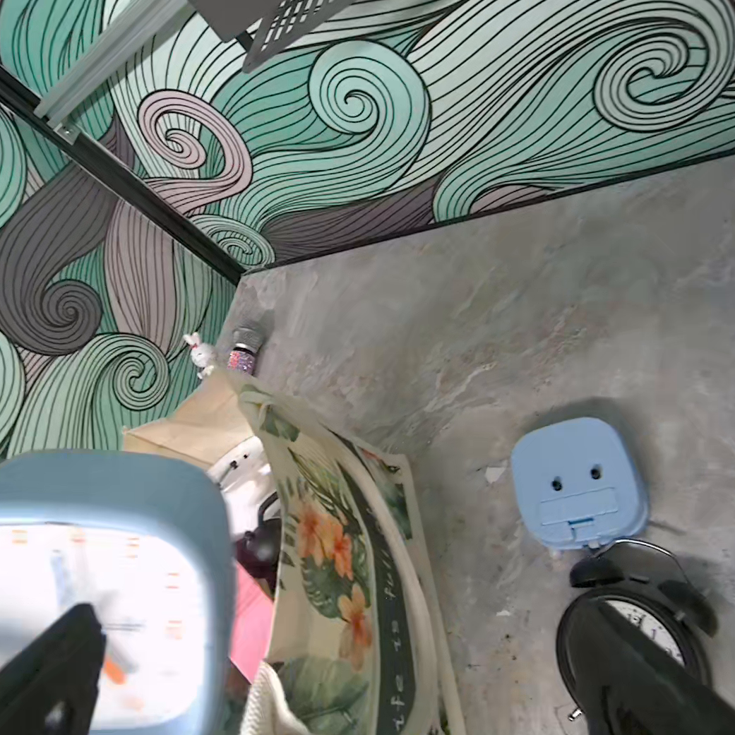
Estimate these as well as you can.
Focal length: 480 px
what's the in-plane offset to the canvas bag at (341,705) from the tool tip's line
Answer in a sentence. -> The planar move that aligns the end effector with the canvas bag at (341,705) is 1 centimeter right and 18 centimeters down.
If the gripper moves 21 centimeters in the direction it points, is it still short of the canvas bag at (341,705), or not? Yes or no? -> No
